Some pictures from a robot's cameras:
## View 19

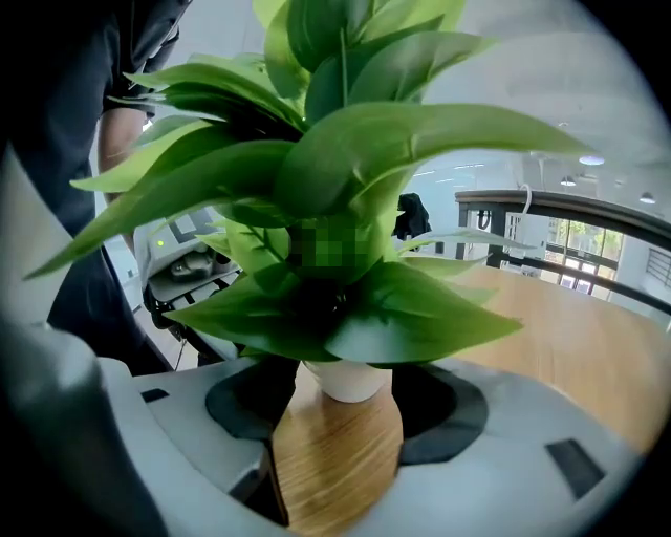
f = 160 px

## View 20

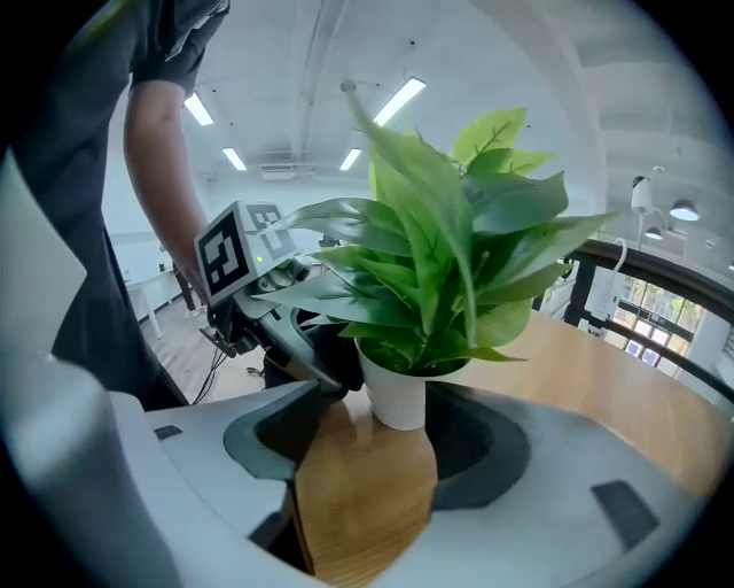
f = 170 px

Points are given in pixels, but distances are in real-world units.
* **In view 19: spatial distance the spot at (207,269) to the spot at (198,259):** 0.01 m
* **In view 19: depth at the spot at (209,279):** 0.13 m
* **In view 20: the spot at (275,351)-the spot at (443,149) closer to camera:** The spot at (275,351)
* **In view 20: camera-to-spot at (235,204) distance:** 0.10 m
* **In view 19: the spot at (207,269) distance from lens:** 0.12 m
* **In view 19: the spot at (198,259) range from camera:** 0.11 m
